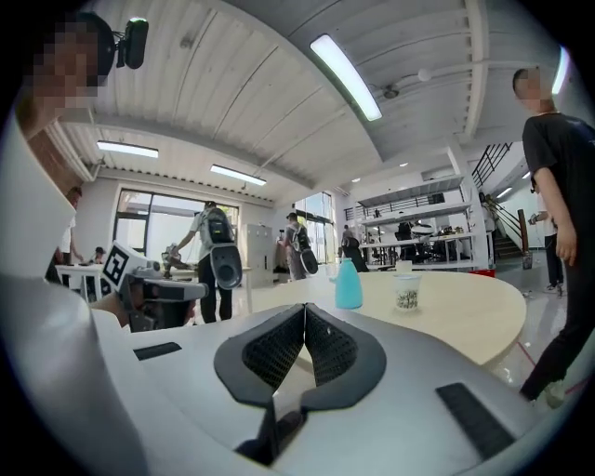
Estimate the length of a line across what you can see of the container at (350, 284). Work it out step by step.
Real span ≈ 7.3 cm
Opposite edges: (335, 283), (360, 282)
Span in pixels = √((360 - 335)² + (283 - 282)²) = 25 px
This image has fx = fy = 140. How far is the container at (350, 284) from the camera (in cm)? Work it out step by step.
Distance from the camera = focal length · real span / span in pixels = 140 · 7.3 / 25 = 40.9 cm
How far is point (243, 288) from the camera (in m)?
3.81
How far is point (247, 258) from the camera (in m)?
3.79
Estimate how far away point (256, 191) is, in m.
4.23
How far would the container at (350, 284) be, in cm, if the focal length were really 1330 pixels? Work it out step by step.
Distance from the camera = focal length · real span / span in pixels = 1330 · 7.3 / 25 = 388.4 cm
